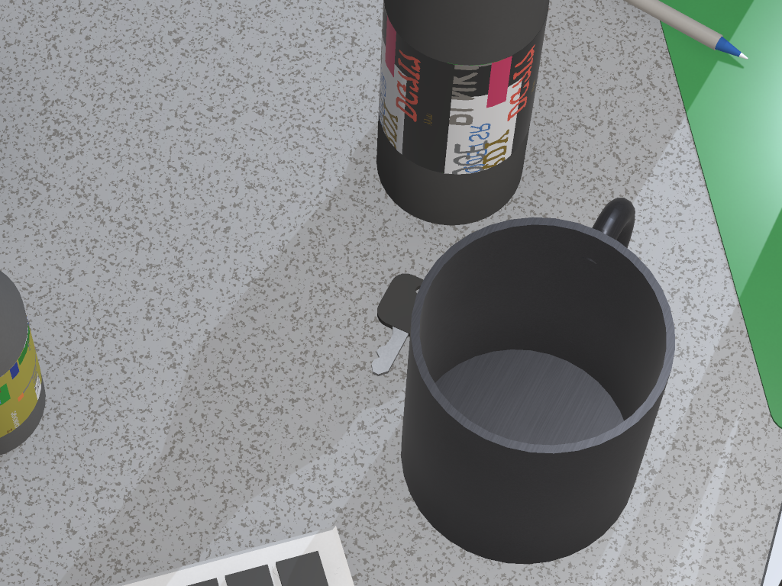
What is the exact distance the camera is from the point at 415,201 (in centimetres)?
87.8

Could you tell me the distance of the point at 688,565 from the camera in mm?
821

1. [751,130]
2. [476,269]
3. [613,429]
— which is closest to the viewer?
[613,429]

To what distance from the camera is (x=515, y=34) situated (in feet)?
2.548

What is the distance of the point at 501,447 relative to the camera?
2.402 feet

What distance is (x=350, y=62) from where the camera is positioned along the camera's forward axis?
92.2cm

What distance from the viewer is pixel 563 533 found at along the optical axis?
798 millimetres

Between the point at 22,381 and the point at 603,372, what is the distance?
219 mm

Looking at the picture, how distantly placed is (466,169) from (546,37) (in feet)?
0.356

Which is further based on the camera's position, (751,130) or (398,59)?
(751,130)

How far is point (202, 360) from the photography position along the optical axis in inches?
33.68

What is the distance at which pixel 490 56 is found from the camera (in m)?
0.782

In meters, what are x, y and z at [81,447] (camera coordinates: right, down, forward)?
(-0.118, 0.059, 0.837)

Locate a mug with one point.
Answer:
(534, 375)

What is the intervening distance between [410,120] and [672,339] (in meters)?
0.144

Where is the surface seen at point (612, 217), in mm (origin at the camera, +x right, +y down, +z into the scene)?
(79, -27, 788)

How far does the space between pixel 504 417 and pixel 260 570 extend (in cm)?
11.4
